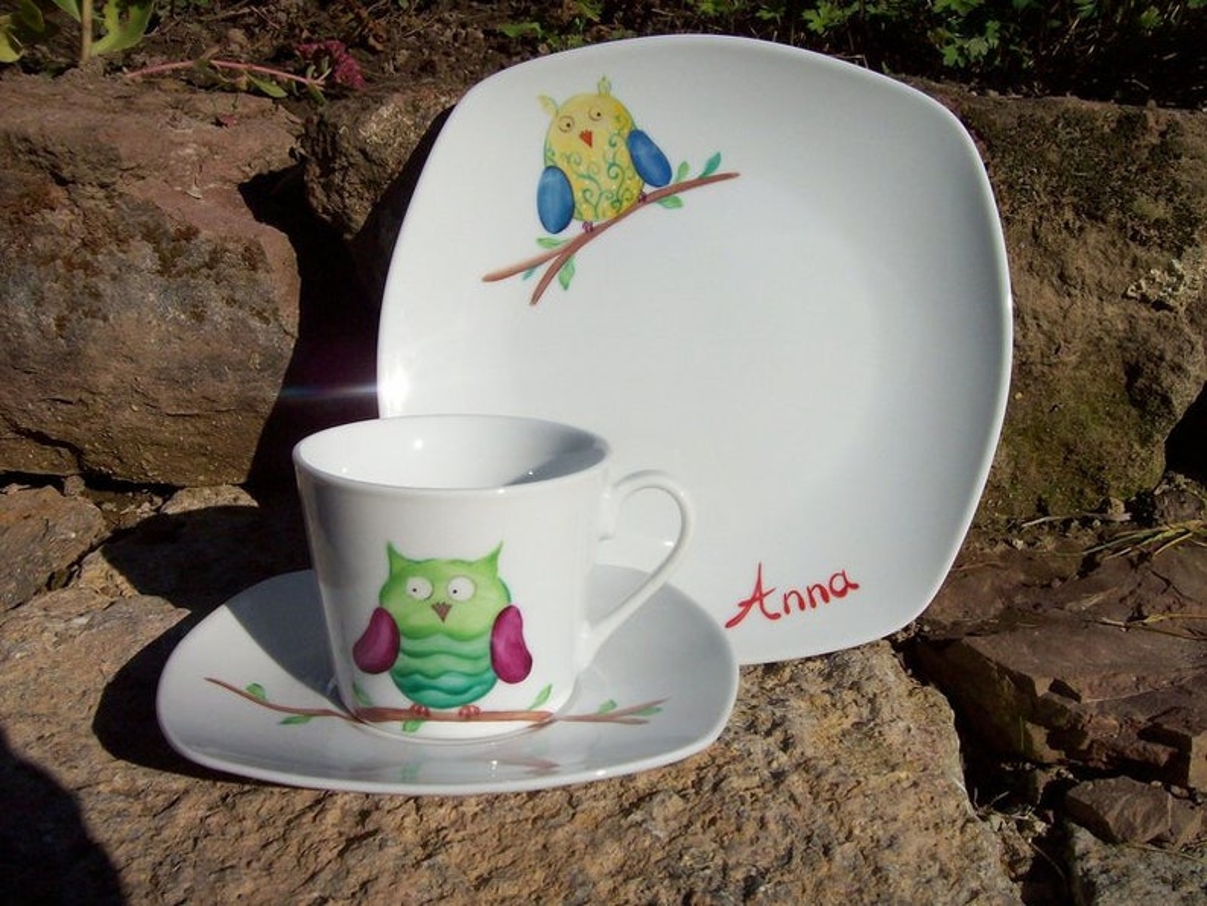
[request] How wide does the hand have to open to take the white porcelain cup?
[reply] The real width of the white porcelain cup is roughly 9.1 cm.
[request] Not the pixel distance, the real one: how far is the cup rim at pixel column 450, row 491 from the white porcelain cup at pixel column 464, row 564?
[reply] The cup rim at pixel column 450, row 491 and the white porcelain cup at pixel column 464, row 564 are 2.1 cm apart.
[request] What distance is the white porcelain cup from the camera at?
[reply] The estimated depth of the white porcelain cup from the camera is 46.6 cm.
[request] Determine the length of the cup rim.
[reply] Physically, the cup rim is about 8.3 cm in length.
